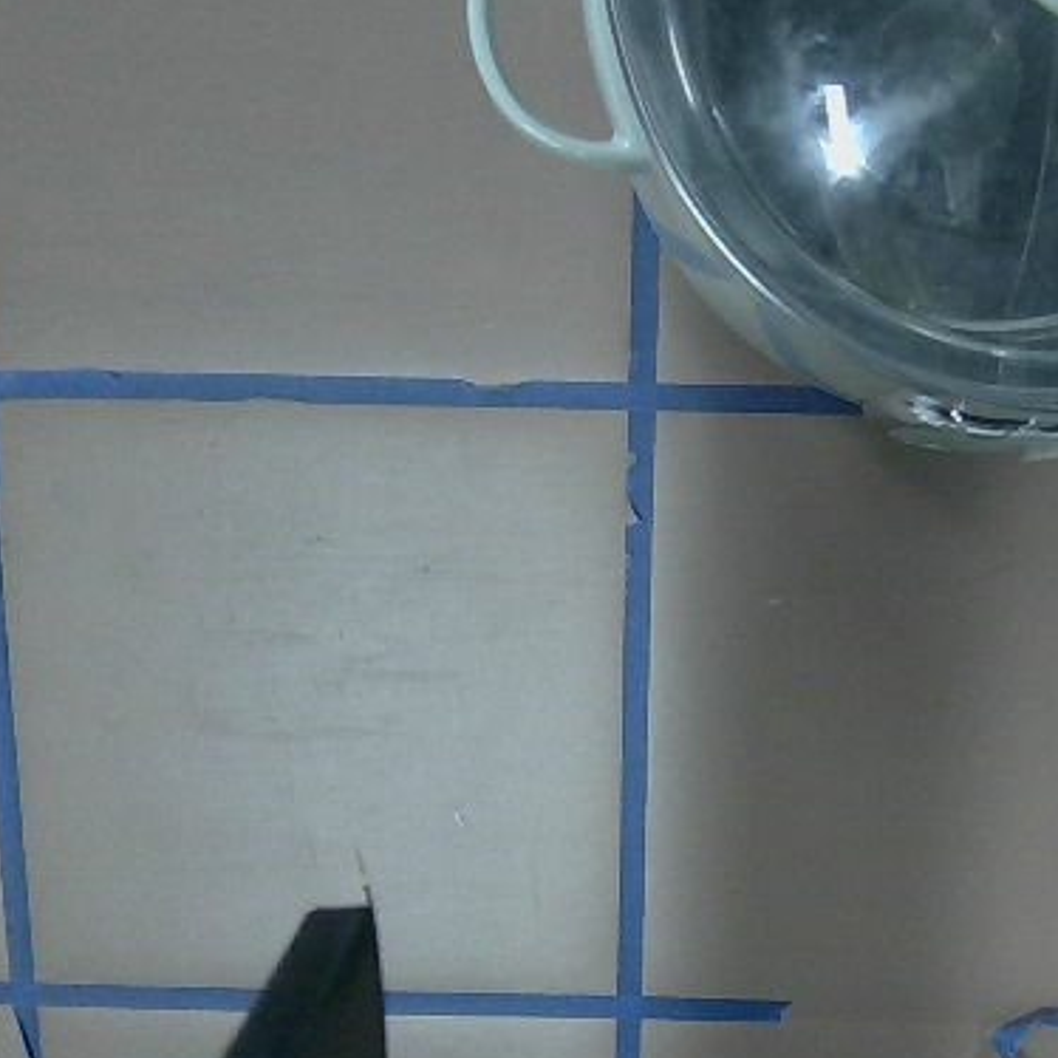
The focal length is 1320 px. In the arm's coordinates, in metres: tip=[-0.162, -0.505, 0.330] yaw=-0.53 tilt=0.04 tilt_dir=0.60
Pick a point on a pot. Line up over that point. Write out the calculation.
Pot: pixel (1031, 196)
Where the gripper would land: (718, 569)
Offset right in the picture ≈ 0.095 m
Offset up in the picture ≈ 0.121 m
Picture right, in the arm's axes = (cos(yaw), sin(yaw)) = (cos(-0.53), sin(-0.53)) = (0.863, -0.506)
Picture up, in the arm's axes = (-sin(yaw), cos(yaw)) = (0.506, 0.863)
Move = offset right × picture right + offset up × picture up = 0.095 × (0.863, -0.506) + 0.121 × (0.506, 0.863) = (0.143, 0.056) m
Target = tip + move = (-0.162, -0.505) + (0.143, 0.056) = (-0.019, -0.449) m
Length of the move = √(0.143² + 0.056²) = 0.154 m
Lined up before the move (within 0.02 m)? 0.154 ≥ 0.02, so no
